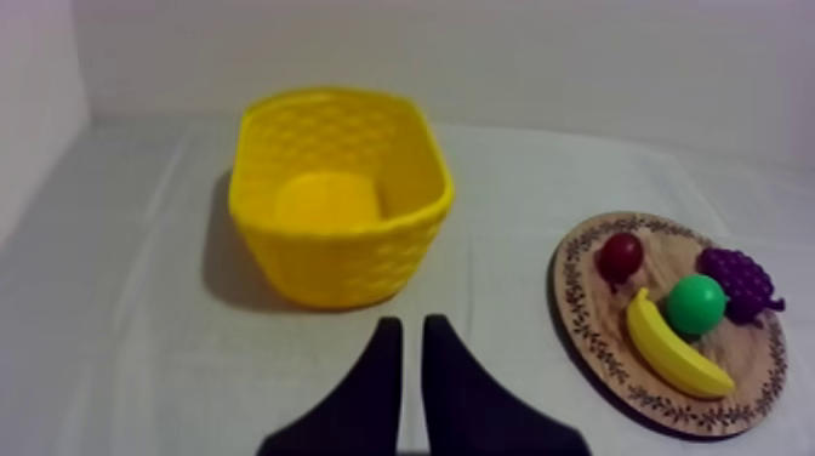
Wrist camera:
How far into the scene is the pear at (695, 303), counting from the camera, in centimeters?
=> Roughly 41.7 cm from the viewpoint.
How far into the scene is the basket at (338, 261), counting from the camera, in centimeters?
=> Roughly 36.9 cm from the viewpoint.
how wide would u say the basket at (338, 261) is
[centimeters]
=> Roughly 18.3 cm.
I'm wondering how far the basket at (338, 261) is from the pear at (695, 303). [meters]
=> Close to 0.361 m.
